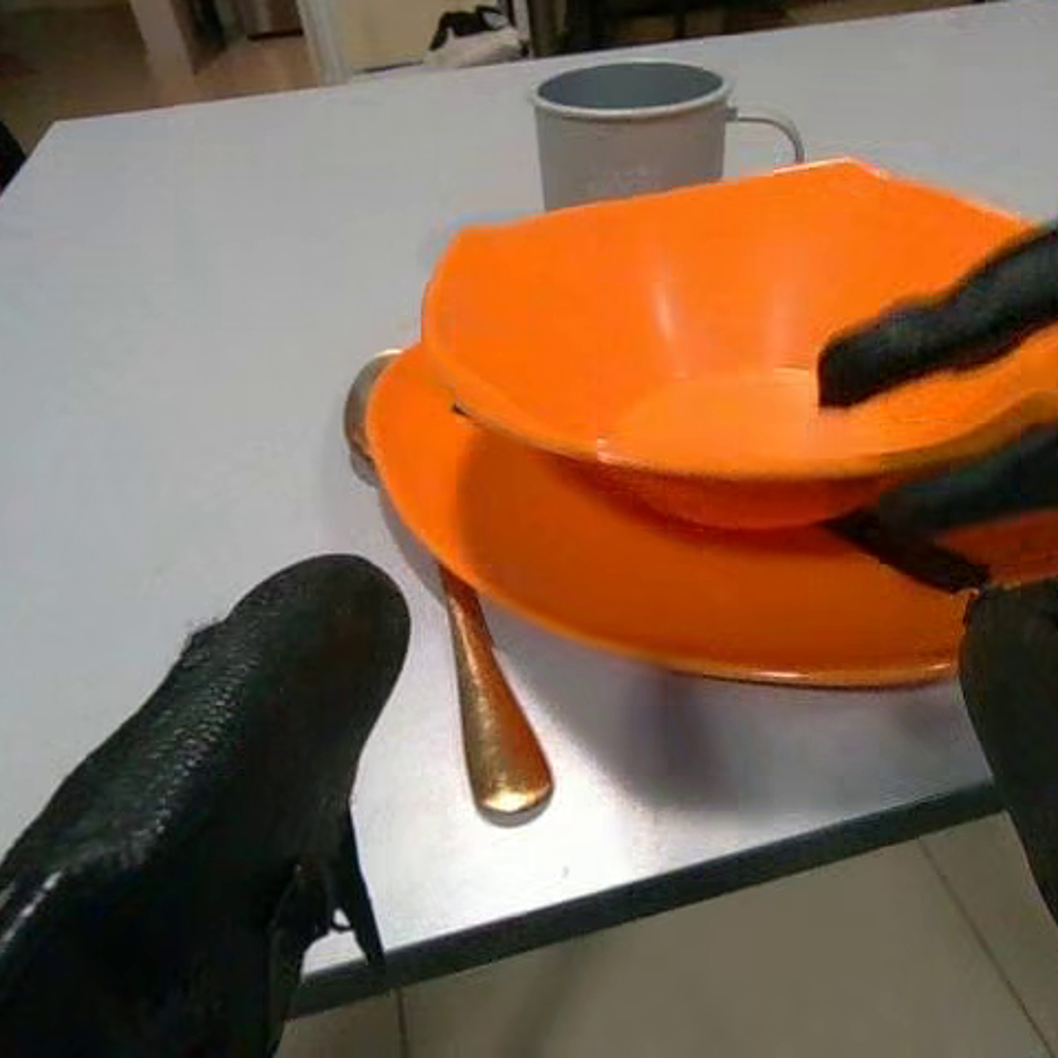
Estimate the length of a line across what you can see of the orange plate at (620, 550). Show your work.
Real span ≈ 16.2 cm
Edges: (368, 440), (915, 680)
Apparent span = √((915 − 368)² + (680 − 440)²) = 597 px
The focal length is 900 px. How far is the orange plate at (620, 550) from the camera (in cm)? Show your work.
Depth = focal length × real span / apparent span = 900 × 16.2 / 597 = 24.4 cm
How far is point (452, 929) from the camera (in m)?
0.184
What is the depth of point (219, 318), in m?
0.395
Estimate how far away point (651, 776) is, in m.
0.206
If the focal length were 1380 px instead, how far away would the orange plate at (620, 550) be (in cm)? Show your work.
Depth = focal length × real span / apparent span = 1380 × 16.2 / 597 = 37.4 cm
